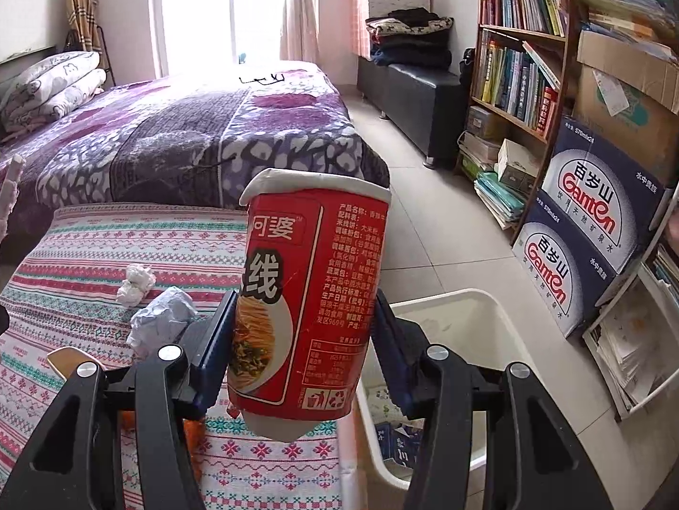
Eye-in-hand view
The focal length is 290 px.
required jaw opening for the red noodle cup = 1.8 inches
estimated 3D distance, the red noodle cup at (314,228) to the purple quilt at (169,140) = 22.7 inches
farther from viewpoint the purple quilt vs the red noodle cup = the purple quilt
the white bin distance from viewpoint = 14.2 inches
